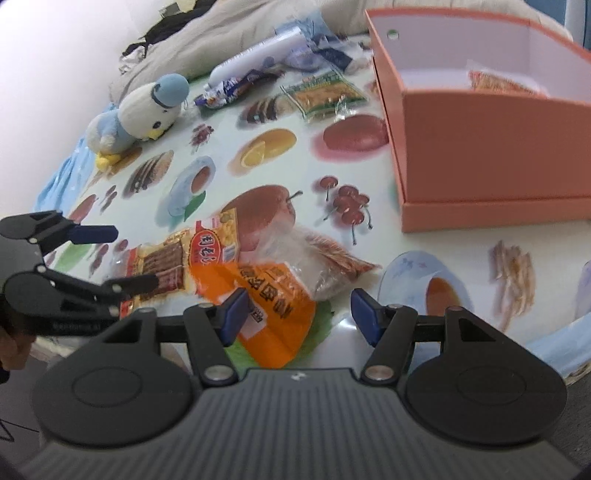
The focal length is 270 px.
(1) How far is the spot at (x=94, y=247) from me, looking through this camera?
A: 102 millimeters
B: 313 millimeters
C: 216 millimeters
D: 148 millimeters
Solution: B
(2) What's the distance from my viewpoint to the spot at (x=313, y=148)?
A: 153 millimeters
B: 312 millimeters
Solution: B
(3) The spot at (x=313, y=148) is how far from the spot at (x=85, y=209)?
A: 438 millimeters
B: 200 millimeters
Solution: A
(4) Work out how far the spot at (x=232, y=126) is from the camera's viewpoint.
A: 399 millimeters
B: 1563 millimeters
C: 202 millimeters
D: 790 millimeters
Solution: A
(5) Estimate how far the spot at (x=232, y=126) lies from the spot at (x=199, y=24) in the physical scene.
A: 332 millimeters
B: 514 millimeters
Solution: B
(6) depth of the spot at (x=371, y=198)
A: 490 millimeters
B: 244 millimeters
C: 983 millimeters
D: 1973 millimeters
Solution: B
